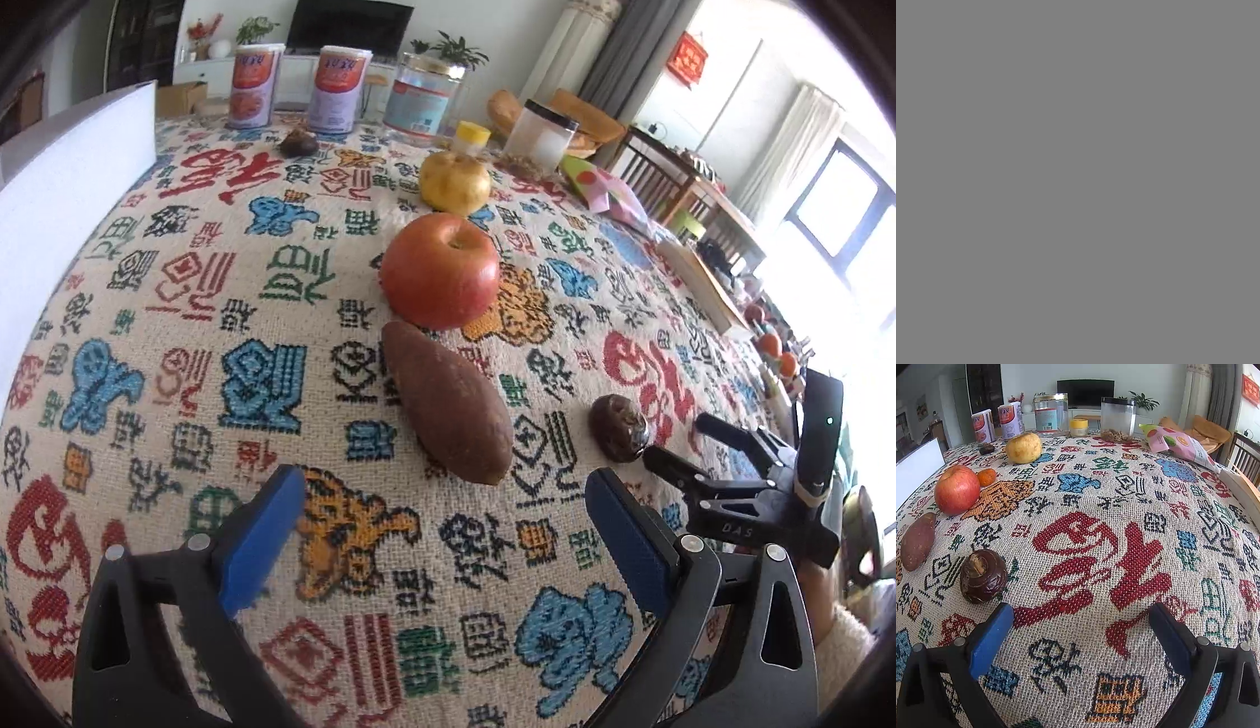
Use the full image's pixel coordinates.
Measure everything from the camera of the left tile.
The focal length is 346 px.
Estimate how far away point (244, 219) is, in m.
0.210
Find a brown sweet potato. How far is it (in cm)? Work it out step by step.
Pixel: (446, 410)
Endpoints: (409, 423), (485, 377)
Span in pixels = sqrt((485 - 409)^2 + (423 - 377)^2) = 89 px
Actual span ≈ 3.8 cm
Distance from the camera = focal length * actual span / span in pixels = 346 * 3.8 / 89 = 14.8 cm
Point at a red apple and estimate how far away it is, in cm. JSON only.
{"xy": [441, 272], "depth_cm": 16.8}
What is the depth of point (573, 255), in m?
0.331
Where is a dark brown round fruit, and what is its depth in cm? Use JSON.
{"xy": [620, 429], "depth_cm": 18.3}
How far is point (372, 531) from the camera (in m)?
0.129
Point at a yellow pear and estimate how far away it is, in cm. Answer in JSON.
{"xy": [455, 183], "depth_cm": 26.1}
